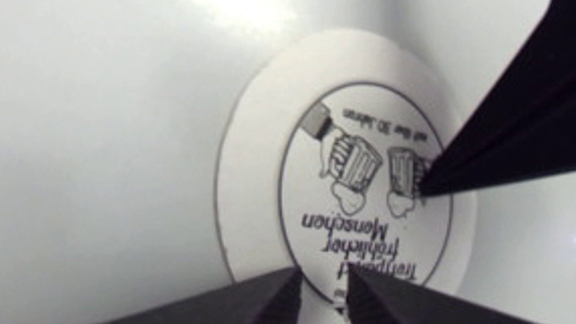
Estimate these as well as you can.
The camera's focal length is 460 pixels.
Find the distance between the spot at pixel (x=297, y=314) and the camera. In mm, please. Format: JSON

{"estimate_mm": 121}

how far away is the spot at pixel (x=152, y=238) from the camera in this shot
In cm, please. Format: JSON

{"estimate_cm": 9.9}

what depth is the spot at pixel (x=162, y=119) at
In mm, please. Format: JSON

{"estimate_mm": 103}

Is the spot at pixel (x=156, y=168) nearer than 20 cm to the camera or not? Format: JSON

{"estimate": true}

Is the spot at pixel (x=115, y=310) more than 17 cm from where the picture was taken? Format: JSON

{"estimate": false}

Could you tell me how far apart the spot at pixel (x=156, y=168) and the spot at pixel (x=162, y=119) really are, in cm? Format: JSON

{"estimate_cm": 1.1}

